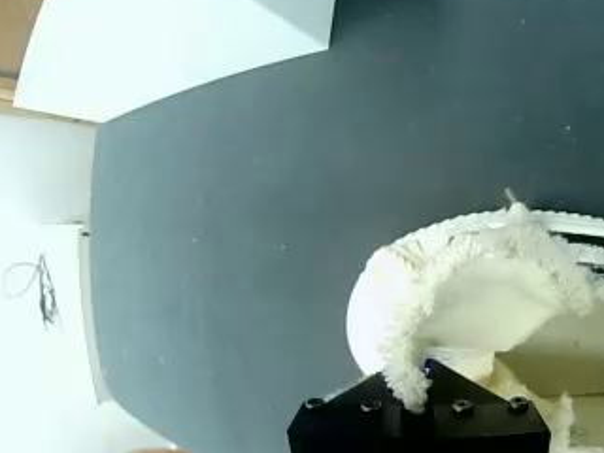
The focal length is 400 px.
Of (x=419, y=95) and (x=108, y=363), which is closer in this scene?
(x=419, y=95)

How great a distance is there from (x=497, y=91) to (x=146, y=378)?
1.454 ft

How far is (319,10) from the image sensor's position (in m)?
0.24

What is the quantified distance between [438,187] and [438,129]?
34 mm

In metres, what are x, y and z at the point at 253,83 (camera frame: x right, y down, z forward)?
(-0.043, -0.111, 0.303)

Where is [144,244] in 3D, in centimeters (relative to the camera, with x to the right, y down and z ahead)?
(-16.9, 1.8, 40.1)

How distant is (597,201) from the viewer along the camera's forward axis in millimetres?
158

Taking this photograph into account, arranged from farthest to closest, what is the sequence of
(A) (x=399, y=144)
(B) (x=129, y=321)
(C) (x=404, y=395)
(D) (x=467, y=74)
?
(B) (x=129, y=321) > (A) (x=399, y=144) > (D) (x=467, y=74) > (C) (x=404, y=395)

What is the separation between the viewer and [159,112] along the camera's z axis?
390mm

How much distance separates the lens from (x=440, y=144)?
0.694 feet

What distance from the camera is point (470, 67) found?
0.20 m

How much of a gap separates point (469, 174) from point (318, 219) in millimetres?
102

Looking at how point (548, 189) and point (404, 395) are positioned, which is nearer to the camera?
point (404, 395)

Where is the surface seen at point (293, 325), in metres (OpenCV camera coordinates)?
(-0.008, 0.069, 0.275)

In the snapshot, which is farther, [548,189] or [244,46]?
[244,46]

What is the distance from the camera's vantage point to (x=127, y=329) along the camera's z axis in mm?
435

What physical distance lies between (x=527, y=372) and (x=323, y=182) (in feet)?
0.55

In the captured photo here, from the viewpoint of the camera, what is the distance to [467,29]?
0.661ft

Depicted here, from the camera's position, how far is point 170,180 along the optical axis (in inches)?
14.53

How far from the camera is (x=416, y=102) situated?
22.1cm

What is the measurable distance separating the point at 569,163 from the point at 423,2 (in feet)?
0.45

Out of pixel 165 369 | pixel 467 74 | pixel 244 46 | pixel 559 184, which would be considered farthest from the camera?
pixel 165 369

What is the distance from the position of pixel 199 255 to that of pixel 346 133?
0.558 feet
